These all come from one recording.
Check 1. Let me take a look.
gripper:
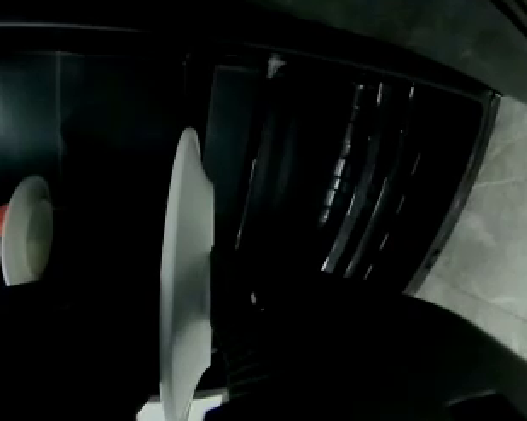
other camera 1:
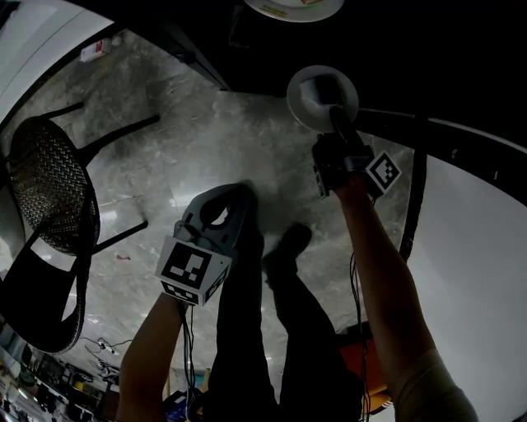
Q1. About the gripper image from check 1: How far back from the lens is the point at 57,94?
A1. approx. 24.1 cm

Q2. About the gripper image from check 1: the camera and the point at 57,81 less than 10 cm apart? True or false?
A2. false

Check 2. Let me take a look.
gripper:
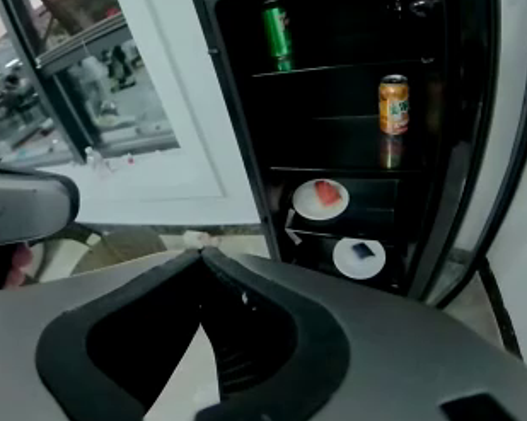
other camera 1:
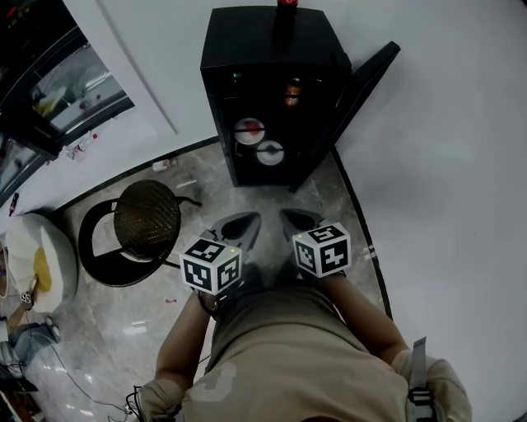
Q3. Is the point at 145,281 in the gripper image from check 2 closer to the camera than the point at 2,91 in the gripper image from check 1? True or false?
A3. true

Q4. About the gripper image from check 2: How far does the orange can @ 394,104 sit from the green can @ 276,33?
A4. approx. 26.8 cm

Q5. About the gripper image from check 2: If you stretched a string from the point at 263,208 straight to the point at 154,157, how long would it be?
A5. approx. 88.8 cm

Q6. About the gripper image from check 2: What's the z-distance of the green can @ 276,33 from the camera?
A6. approx. 41.1 cm

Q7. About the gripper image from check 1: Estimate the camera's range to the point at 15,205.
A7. approx. 19.4 cm

